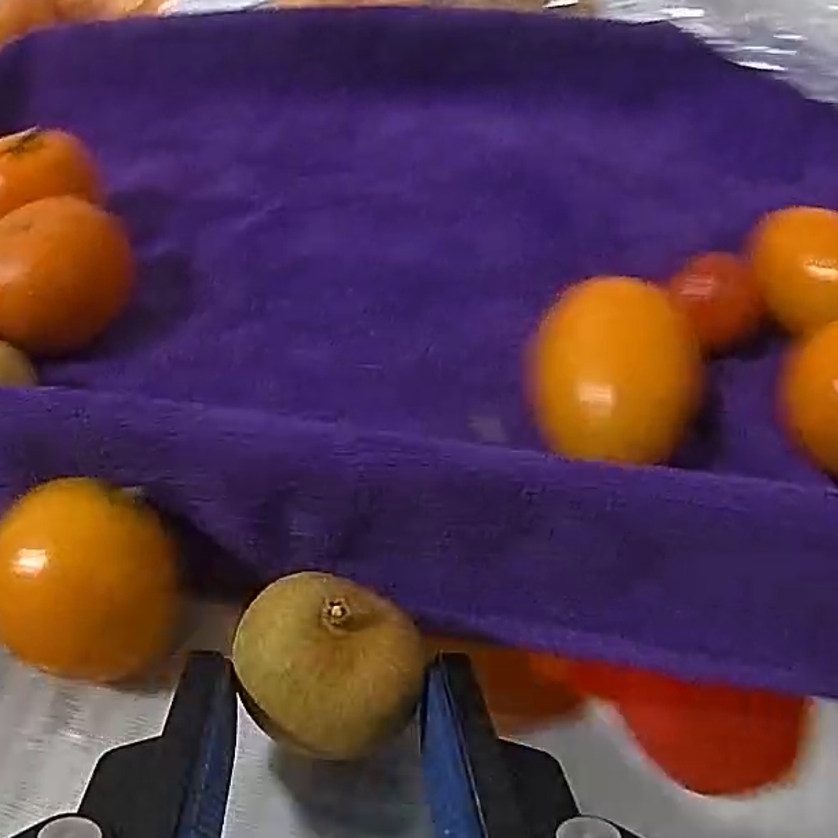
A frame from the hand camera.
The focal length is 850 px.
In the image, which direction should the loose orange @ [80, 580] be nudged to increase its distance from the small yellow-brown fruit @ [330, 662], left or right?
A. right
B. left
B. left
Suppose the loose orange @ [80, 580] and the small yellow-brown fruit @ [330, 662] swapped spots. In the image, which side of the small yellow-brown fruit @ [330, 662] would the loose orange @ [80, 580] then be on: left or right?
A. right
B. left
A. right
